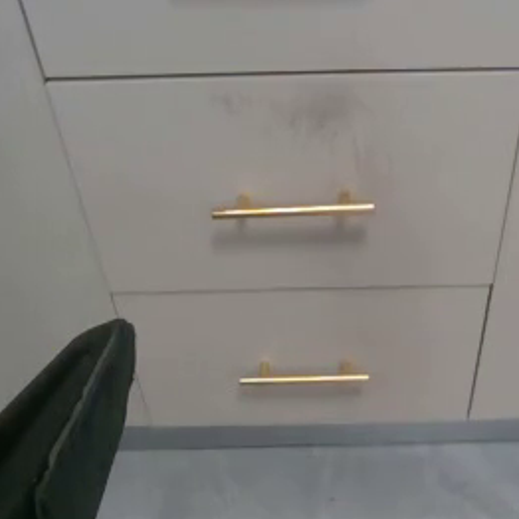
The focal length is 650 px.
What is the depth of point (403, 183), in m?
0.63
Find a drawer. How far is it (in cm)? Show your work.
Location: (401, 139)
Opposite edges: (80, 186), (510, 177)
Apparent size = √((510 − 80)² + (186 − 177)²) = 430 px
Physical size ≈ 41.6 cm
Depth = focal length × physical size ÷ apparent size = 650 × 41.6 ÷ 430 = 62.9 cm
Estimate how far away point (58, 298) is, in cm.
72.6
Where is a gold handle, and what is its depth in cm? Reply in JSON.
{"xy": [347, 377], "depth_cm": 80.9}
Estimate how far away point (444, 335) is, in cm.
77.9
